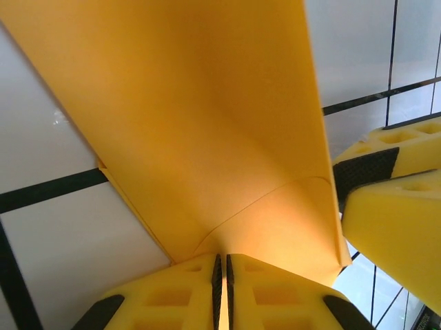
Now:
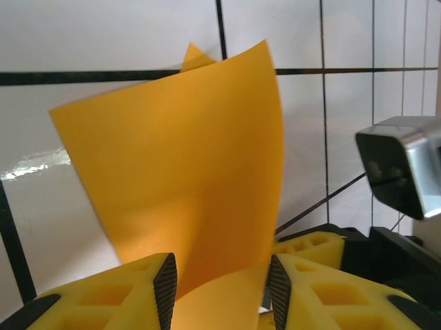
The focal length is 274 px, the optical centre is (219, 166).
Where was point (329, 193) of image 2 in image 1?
[391, 87]
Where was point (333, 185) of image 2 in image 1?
[396, 79]
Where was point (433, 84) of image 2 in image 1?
out of view
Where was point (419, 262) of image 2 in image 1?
out of view
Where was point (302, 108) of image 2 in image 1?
out of view
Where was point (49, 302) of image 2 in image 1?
on the gripper
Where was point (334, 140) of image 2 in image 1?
[404, 14]
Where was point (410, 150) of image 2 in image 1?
out of view
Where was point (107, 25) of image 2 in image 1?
out of view
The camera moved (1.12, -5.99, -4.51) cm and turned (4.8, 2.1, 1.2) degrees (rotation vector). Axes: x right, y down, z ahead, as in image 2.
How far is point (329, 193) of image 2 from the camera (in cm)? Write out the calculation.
In image 1: (391, 87)
Lens distortion: small
Without the rotation = (391, 87) rotated by (-4.8, -2.1, -1.2) degrees = (373, 109)
Shift in y = 109 - 193 = -84 px
Pixels from centre = 109 - 166 = -57 px
Depth = (focal length × move down - pixels from centre × move ahead) / shift = (274 × (-5.99) - (-57) × (-4.51)) / (-84) = (-1641.26 - 257.07) / (-84) = -1898.33 / (-84) = 22.6 cm
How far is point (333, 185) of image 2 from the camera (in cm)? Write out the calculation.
In image 1: (396, 79)
Lens distortion: small
Without the rotation = (396, 79) rotated by (-4.8, -2.1, -1.2) degrees = (377, 102)
Shift in y = 102 - 185 = -83 px
Pixels from centre = 102 - 166 = -64 px
Depth = (focal length × move down - pixels from centre × move ahead) / shift = (274 × (-5.99) - (-64) × (-4.51)) / (-83) = (-1641.26 - 288.64) / (-83) = -1929.9 / (-83) = 23.3 cm
